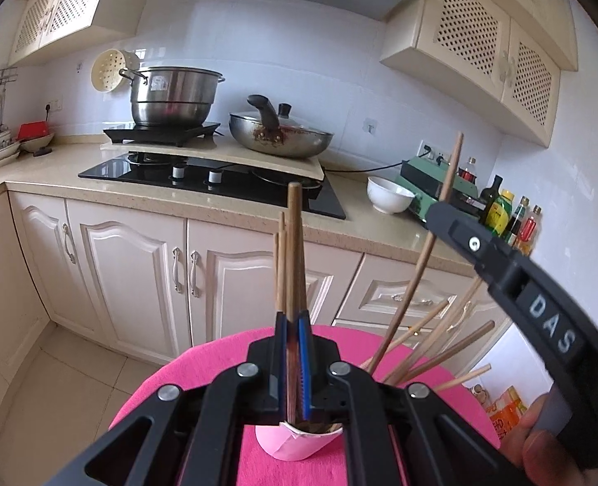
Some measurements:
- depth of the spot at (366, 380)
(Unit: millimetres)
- approx. 72 millimetres
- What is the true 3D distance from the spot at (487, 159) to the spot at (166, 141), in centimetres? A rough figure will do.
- approx. 139 centimetres
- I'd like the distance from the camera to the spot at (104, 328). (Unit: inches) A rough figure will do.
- approx. 29 inches
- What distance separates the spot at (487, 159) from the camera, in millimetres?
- approx. 987 millimetres
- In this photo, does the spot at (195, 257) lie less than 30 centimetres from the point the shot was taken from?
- no
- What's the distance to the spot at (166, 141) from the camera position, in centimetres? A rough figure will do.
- approx. 57 centimetres
